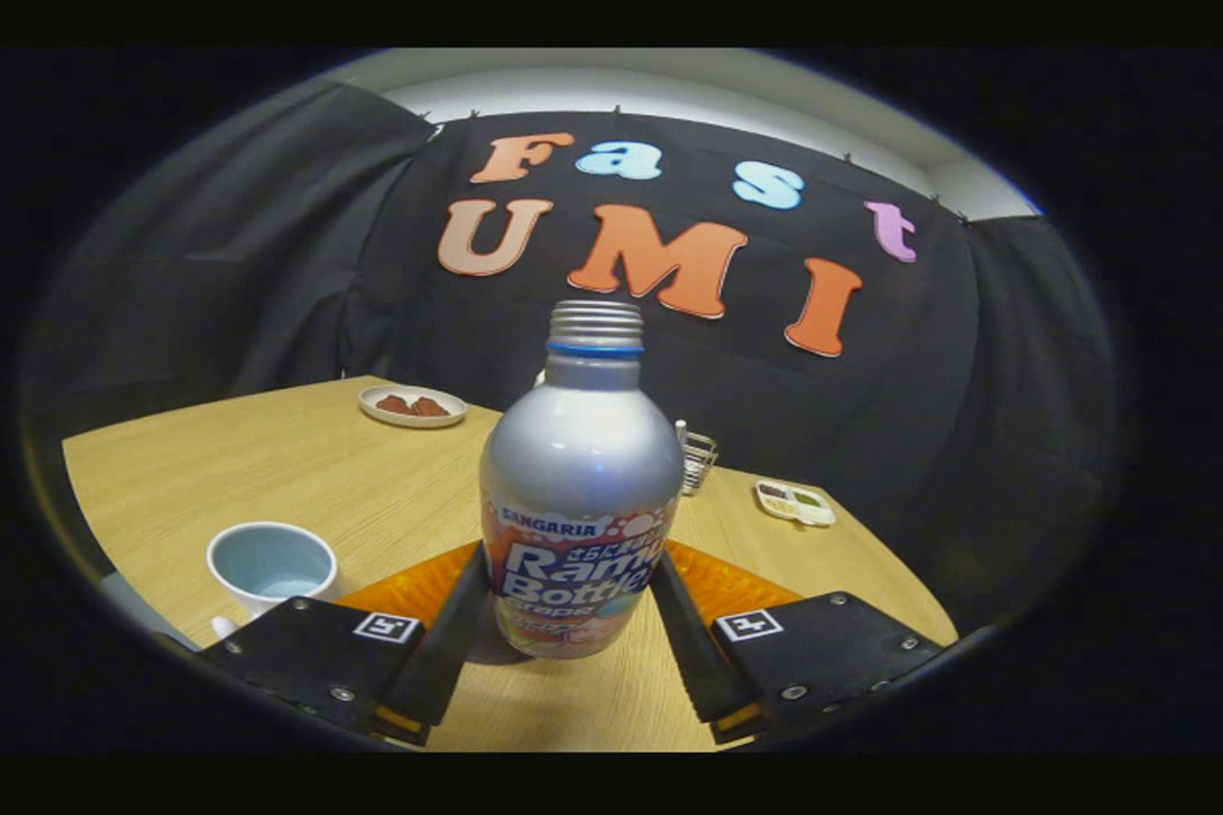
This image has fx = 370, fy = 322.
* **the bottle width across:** 6.1 cm
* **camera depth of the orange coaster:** 10.2 cm
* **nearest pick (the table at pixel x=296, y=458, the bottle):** The bottle
